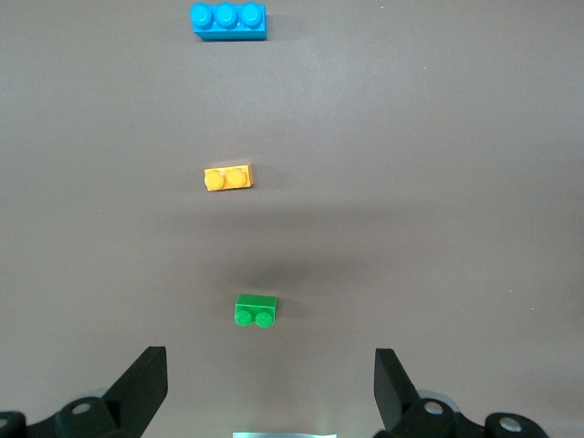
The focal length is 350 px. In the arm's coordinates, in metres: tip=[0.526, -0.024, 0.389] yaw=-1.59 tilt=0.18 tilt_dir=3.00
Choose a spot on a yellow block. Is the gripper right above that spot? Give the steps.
Yellow block: pixel (227, 176)
Where the gripper would land: (293, 194)
Gap right in the image ≈ -0.094 m
Gap up in the image ≈ 0.034 m
Image right, in the arm's axes = (cos(yaw), sin(yaw)) = (cos(-1.59), sin(-1.59)) = (-0.019, -1.000)
Image up, in the arm's axes = (-sin(yaw), cos(yaw)) = (1.000, -0.019)
Move = gap right × image right + gap up × image up = -0.094 × (-0.019, -1.000) + 0.034 × (1.000, -0.019) = (0.036, 0.093) m
Target = tip + move = (0.526, -0.024) + (0.036, 0.093) = (0.562, 0.069) m
Length of the move = √(0.036² + 0.093²) = 0.100 m
Lined up (within 0.02 m)? 0.100 ≥ 0.02, so no
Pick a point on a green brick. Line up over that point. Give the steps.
Green brick: pixel (255, 309)
Where the gripper would land: (293, 194)
Gap right in the image ≈ -0.062 m
Gap up in the image ≈ -0.174 m
Image right, in the arm's axes = (cos(yaw), sin(yaw)) = (cos(-1.59), sin(-1.59)) = (-0.019, -1.000)
Image up, in the arm's axes = (-sin(yaw), cos(yaw)) = (1.000, -0.019)
Move = gap right × image right + gap up × image up = -0.062 × (-0.019, -1.000) + (-0.174) × (1.000, -0.019) = (-0.173, 0.065) m
Target = tip + move = (0.526, -0.024) + (-0.173, 0.065) = (0.353, 0.041) m
Length of the move = √((-0.173)² + 0.065²) = 0.185 m
Lined up to begin with (within 0.02 m)? 0.185 ≥ 0.02, so no
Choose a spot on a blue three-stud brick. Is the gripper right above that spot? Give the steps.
Blue three-stud brick: pixel (229, 19)
Where the gripper would land: (293, 194)
Gap right in the image ≈ -0.074 m
Gap up in the image ≈ 0.233 m
Image right, in the arm's axes = (cos(yaw), sin(yaw)) = (cos(-1.59), sin(-1.59)) = (-0.019, -1.000)
Image up, in the arm's axes = (-sin(yaw), cos(yaw)) = (1.000, -0.019)
Move = gap right × image right + gap up × image up = -0.074 × (-0.019, -1.000) + 0.233 × (1.000, -0.019) = (0.234, 0.070) m
Target = tip + move = (0.526, -0.024) + (0.234, 0.070) = (0.760, 0.046) m
Length of the move = √(0.234² + 0.070²) = 0.244 m
Lined up (within 0.02 m)? 0.244 ≥ 0.02, so no
